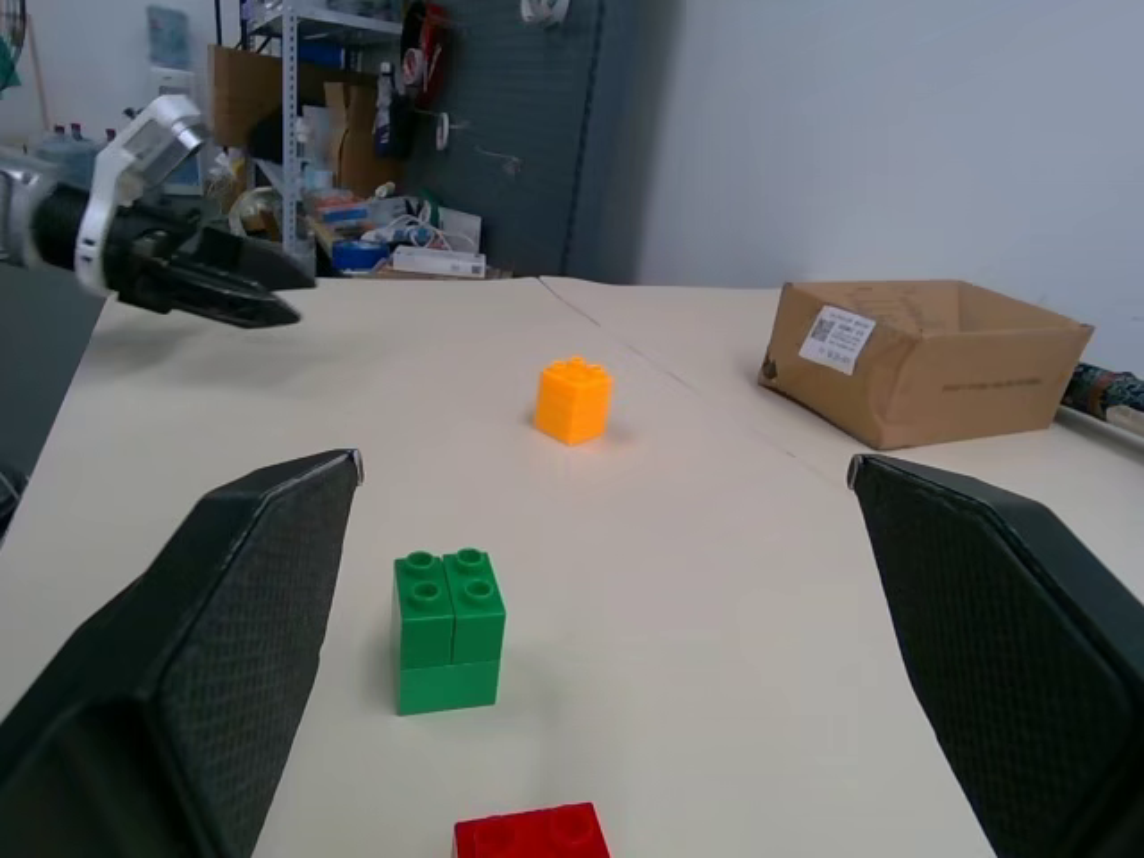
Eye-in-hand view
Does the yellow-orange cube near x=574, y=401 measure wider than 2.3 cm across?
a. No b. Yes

b. Yes

